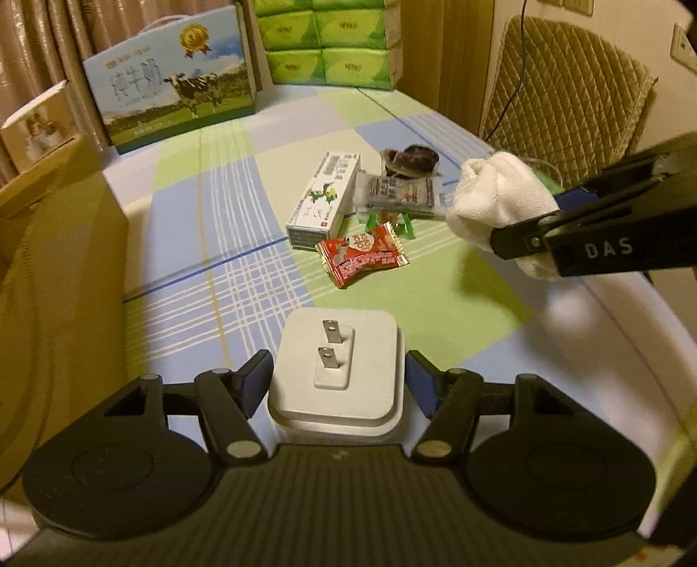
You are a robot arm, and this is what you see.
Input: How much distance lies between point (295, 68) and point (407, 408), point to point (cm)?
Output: 63.4 centimetres
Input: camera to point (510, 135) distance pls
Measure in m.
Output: 0.739 metres
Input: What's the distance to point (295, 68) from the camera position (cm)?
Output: 55.4 centimetres
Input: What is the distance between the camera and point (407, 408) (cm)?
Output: 18.7 centimetres
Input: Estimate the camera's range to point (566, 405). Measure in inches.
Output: 2.6 inches
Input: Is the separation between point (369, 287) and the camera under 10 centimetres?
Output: no
